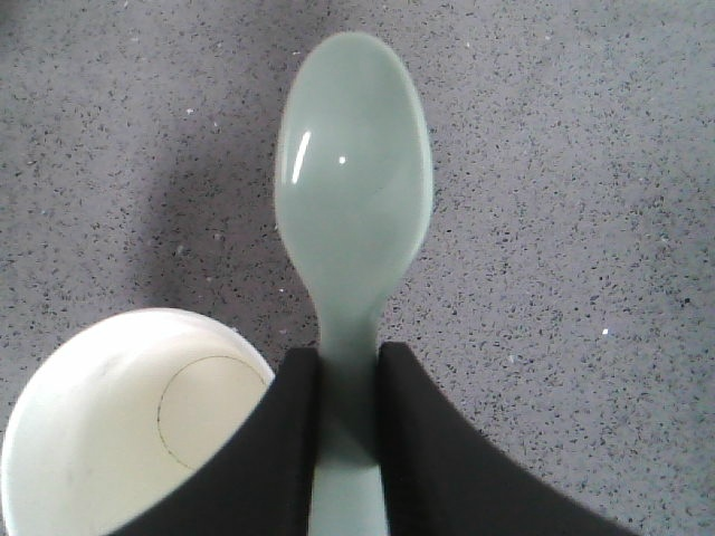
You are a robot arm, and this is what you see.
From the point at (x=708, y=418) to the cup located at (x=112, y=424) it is 30.7 cm.
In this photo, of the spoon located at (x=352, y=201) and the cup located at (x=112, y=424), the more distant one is the cup.
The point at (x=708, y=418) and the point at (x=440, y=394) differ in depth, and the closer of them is the point at (x=440, y=394).
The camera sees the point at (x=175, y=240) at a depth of 30.9 cm.
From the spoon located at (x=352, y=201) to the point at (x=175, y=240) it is 20.7 cm.
